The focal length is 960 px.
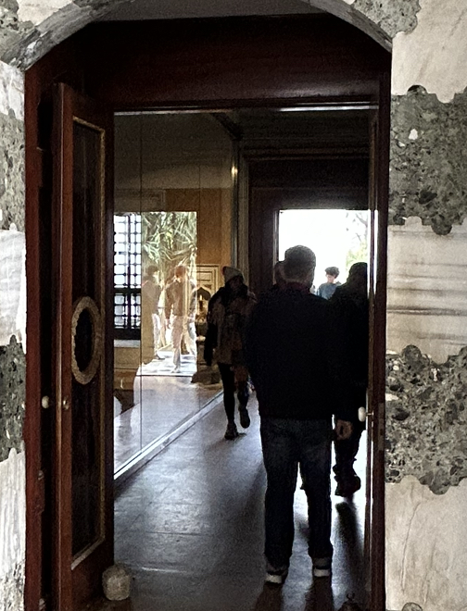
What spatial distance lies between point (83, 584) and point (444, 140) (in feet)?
8.15

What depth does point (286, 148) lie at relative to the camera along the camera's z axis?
38.7 ft

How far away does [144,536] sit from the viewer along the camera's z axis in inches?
210

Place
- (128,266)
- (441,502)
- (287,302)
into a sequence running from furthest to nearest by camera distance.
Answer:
(128,266)
(287,302)
(441,502)

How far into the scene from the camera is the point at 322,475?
457 centimetres

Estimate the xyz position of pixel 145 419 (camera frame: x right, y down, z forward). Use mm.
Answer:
(-711, 911, 7739)

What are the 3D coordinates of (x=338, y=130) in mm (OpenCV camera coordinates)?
(1189, -1986, 10910)

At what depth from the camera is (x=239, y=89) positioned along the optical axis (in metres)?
4.11

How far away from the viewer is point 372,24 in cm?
297

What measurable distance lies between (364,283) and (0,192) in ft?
8.27

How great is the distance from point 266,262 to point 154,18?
830 centimetres

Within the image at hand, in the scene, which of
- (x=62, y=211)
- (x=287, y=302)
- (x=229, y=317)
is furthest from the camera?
(x=229, y=317)

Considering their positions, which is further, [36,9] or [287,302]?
[287,302]

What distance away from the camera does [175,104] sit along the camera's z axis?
418 cm

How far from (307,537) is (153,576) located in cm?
102

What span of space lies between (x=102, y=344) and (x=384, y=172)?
1.52 m

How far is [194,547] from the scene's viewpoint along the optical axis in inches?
201

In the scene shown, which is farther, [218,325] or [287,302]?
[218,325]

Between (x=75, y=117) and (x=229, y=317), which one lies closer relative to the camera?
(x=75, y=117)

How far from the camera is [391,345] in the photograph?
3032 millimetres

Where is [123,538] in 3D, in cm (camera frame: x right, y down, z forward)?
(-60, 127, 530)

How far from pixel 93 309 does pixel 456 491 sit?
184 centimetres

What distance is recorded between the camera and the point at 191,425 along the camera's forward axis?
926 cm
